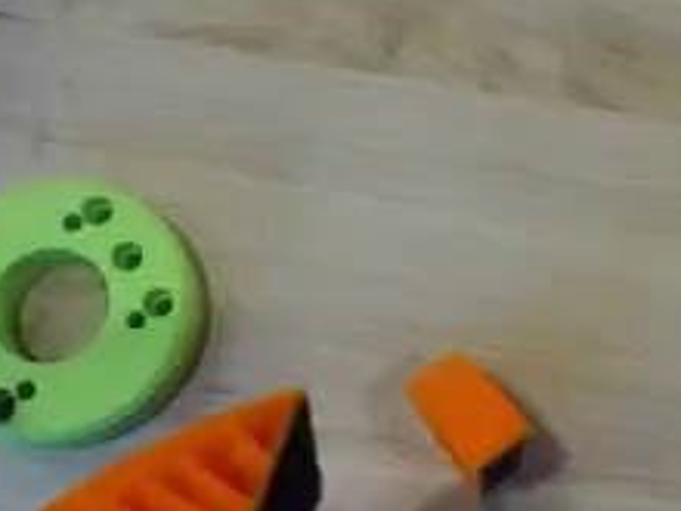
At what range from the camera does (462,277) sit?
1.301 feet

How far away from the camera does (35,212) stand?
40.0 centimetres

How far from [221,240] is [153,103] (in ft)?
0.186

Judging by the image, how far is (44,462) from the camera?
39.8 centimetres

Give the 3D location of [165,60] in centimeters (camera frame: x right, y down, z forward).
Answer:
(-6.0, -7.0, 43.1)

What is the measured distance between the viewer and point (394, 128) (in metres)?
0.414

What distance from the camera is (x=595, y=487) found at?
0.372 meters

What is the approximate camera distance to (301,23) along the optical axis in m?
0.429

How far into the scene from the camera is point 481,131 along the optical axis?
41.0 centimetres

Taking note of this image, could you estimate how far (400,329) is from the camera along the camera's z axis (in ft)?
1.295

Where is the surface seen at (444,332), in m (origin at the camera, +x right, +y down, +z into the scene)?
(0.036, 0.027, 0.392)

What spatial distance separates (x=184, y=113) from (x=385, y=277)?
0.094 meters

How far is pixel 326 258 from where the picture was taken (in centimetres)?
40.5

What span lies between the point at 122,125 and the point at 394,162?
0.097m

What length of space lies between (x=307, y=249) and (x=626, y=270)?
0.112 m

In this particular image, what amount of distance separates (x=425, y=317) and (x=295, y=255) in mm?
50

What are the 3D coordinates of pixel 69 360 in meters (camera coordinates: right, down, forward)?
(-0.084, 0.034, 0.385)
